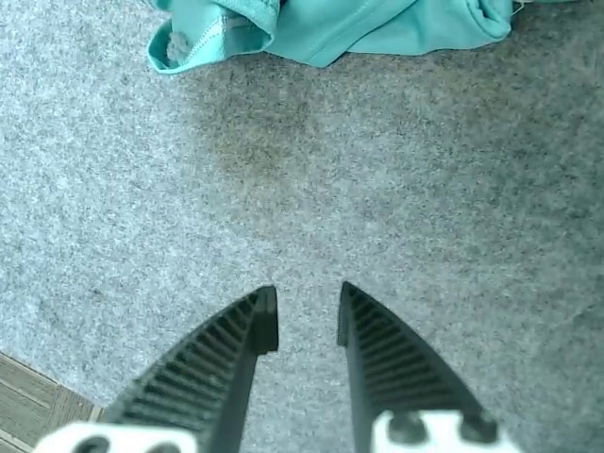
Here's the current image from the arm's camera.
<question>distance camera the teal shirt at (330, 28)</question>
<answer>22.6 centimetres.</answer>
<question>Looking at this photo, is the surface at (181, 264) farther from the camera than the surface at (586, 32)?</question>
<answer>yes</answer>
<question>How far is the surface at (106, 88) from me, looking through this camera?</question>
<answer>28.3 centimetres or so.</answer>
